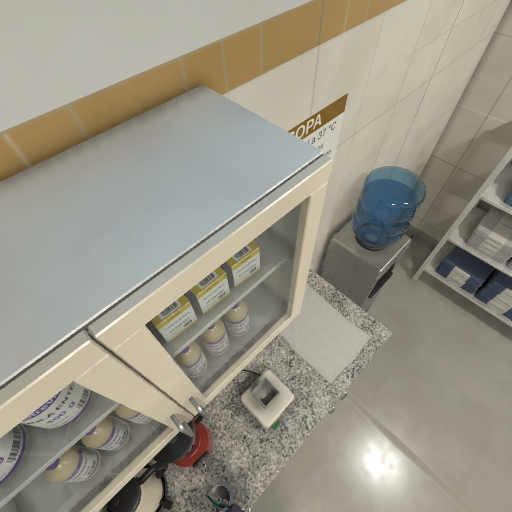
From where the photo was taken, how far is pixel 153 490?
1089mm

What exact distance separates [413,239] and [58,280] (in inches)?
120.73

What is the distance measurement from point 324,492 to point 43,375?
2.120m

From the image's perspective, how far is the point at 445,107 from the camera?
1897mm

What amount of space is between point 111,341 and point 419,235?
305.5 cm

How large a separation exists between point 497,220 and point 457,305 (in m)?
0.799

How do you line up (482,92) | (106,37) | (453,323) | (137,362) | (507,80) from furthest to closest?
(453,323)
(482,92)
(507,80)
(106,37)
(137,362)

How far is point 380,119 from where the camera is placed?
4.307 feet

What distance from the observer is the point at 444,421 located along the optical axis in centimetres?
205.9

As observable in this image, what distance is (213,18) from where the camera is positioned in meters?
0.546

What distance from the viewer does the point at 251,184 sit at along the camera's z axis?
442 mm

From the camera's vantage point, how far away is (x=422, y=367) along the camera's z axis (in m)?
2.257

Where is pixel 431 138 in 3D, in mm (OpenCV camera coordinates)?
(1177, -788, 2097)

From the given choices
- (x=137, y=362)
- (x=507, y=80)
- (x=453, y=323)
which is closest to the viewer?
(x=137, y=362)

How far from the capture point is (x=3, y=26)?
37.1 cm

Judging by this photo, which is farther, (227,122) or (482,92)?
(482,92)

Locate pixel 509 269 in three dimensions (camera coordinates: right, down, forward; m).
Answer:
(1.630, 0.087, 2.010)

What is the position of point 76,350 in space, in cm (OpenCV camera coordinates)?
(-18.1, 9.5, 31.6)

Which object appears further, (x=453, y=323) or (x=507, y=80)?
(x=453, y=323)

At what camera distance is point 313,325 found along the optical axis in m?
1.533

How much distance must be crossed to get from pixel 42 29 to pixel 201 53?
0.256 metres

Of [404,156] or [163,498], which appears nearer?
[163,498]

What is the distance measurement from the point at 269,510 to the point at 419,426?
1.081m
